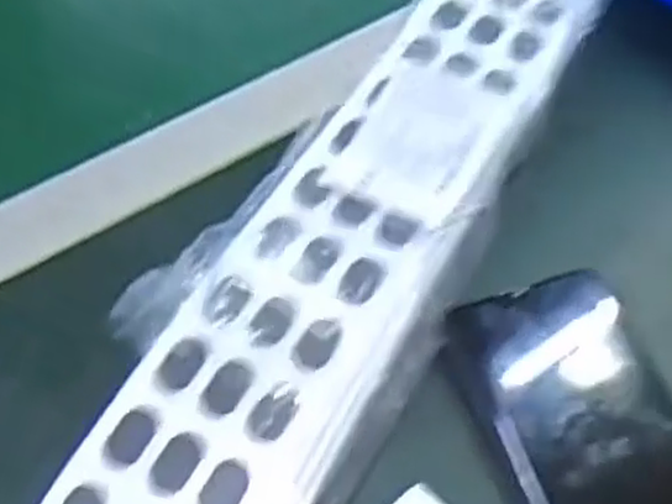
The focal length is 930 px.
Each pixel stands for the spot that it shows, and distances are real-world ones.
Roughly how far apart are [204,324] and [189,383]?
0.025 metres

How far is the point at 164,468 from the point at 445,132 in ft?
0.638

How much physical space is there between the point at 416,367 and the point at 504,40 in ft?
0.630

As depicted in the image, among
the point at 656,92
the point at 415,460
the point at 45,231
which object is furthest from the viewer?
the point at 656,92

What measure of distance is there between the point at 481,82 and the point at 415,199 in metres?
0.080

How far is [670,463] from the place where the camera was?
0.360 metres

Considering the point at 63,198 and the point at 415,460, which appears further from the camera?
the point at 63,198

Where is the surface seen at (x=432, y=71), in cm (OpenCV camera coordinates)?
(4.7, -8.7, 45.1)

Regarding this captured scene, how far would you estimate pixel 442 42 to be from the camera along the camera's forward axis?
47.6 cm

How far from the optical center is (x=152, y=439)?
353mm

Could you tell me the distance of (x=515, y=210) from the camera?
0.430 m

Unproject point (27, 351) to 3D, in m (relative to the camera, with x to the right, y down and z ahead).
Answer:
(-0.130, 0.042, 0.397)

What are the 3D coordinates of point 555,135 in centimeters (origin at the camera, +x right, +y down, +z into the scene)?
(11.1, -5.9, 46.8)

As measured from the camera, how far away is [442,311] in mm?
390

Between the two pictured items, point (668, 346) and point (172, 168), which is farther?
point (172, 168)

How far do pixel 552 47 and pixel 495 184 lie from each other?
0.098m

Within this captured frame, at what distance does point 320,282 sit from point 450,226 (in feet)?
0.205

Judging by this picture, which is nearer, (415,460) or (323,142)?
(415,460)

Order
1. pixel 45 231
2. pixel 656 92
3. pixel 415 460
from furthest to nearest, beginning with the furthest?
pixel 656 92
pixel 45 231
pixel 415 460

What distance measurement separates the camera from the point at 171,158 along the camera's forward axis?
17.85 inches

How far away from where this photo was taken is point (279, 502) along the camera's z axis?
1.131 feet

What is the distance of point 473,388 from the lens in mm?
377

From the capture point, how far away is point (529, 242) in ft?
1.371
